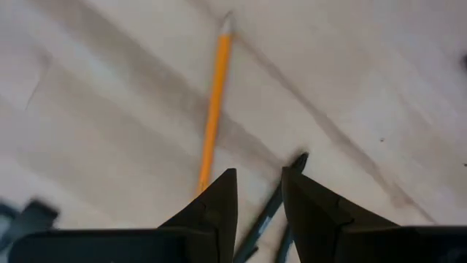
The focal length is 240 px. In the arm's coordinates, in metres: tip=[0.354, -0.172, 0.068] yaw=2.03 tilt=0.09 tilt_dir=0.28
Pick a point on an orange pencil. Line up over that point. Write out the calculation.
Orange pencil: at (212, 117)
Spot straight below the gripper: (251, 117)
Error right in the picture ≈ -0.029 m
Error up in the picture ≈ 0.001 m
Picture right, in the arm's axes = (cos(yaw), sin(yaw)) = (cos(2.03), sin(2.03)) = (-0.443, 0.896)
Picture up, in the arm's axes = (-sin(yaw), cos(yaw)) = (-0.896, -0.443)
Move = error right × picture right + error up × picture up = -0.029 × (-0.443, 0.896) + 0.001 × (-0.896, -0.443) = (0.012, -0.026) m
Target = tip + move = (0.354, -0.172) + (0.012, -0.026) = (0.366, -0.198) m
Distance to move = √(0.012² + (-0.026)²) = 0.029 m
Already lined up (within 0.02 m)? 0.029 ≥ 0.02, so no
